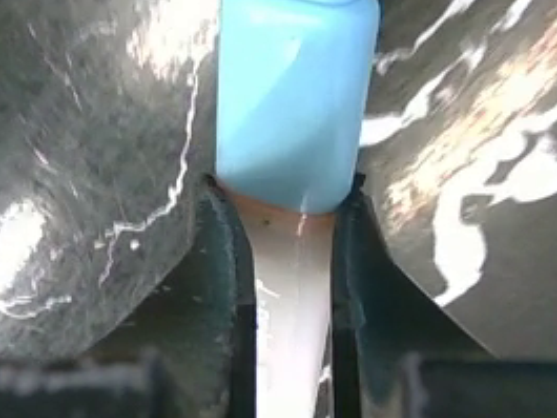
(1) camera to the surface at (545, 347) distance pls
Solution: It's 21.6 cm away.
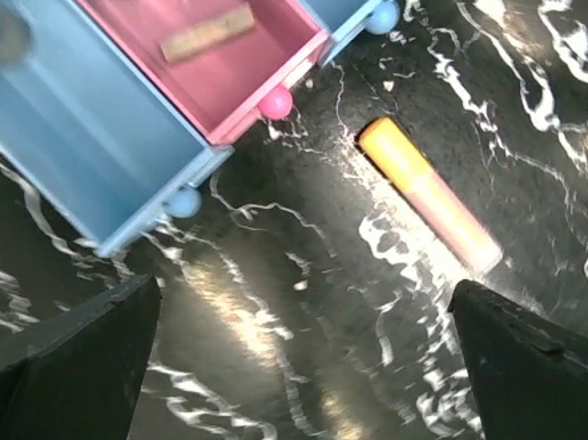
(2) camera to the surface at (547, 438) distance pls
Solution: It's 9.0 cm away.
